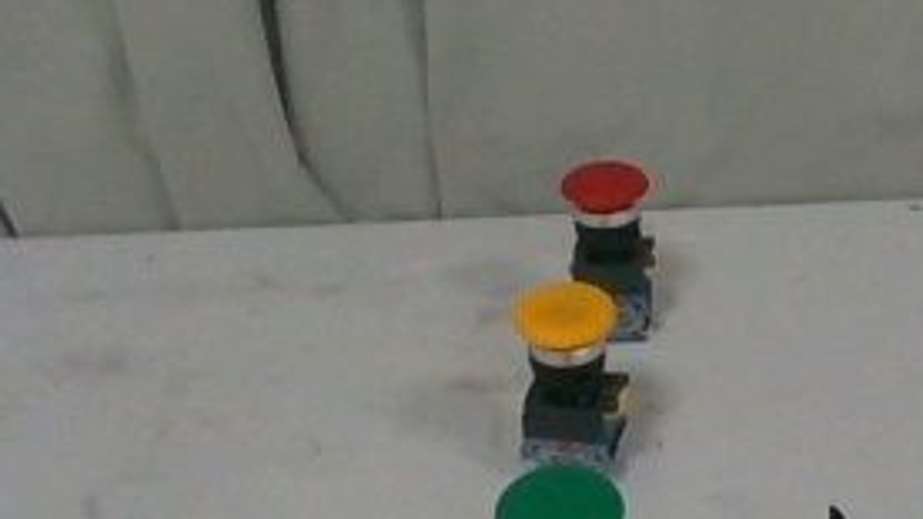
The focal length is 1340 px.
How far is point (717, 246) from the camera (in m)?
0.677
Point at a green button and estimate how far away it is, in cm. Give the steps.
Pixel: (556, 513)
Opposite edges: (496, 513), (623, 513)
Span in the image = 623 - 496 = 127 px
Real span ≈ 3.8 cm
Distance = focal length · real span / span in the image = 1340 · 3.8 / 127 = 40.1 cm
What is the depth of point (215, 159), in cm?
67.1
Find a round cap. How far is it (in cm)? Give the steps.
Pixel: (610, 185)
Opposite edges: (563, 187), (647, 187)
Span in the image = 647 - 563 = 84 px
Real span ≈ 3.6 cm
Distance = focal length · real span / span in the image = 1340 · 3.6 / 84 = 57.4 cm
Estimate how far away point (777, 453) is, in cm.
53.4
